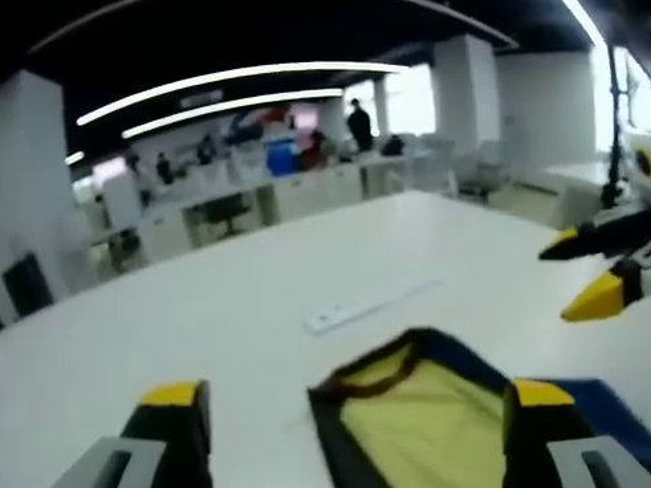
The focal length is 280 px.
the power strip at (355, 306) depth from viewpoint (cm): 47.6
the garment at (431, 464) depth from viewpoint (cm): 19.3
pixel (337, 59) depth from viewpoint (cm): 480.5
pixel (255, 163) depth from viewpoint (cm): 227.4
